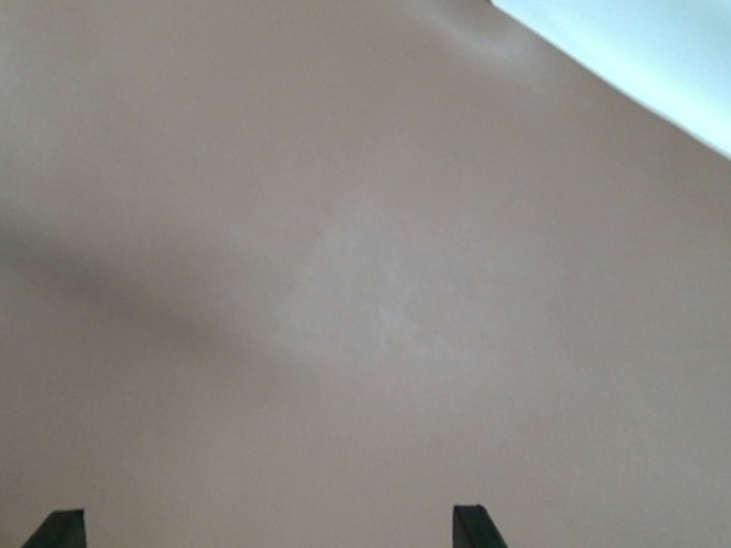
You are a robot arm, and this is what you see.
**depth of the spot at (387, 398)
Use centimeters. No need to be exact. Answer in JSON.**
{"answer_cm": 52}

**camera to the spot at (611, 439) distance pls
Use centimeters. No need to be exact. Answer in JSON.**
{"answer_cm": 55}

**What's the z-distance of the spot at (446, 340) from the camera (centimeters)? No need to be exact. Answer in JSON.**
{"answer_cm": 53}

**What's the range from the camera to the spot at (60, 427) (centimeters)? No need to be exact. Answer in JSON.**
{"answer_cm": 47}

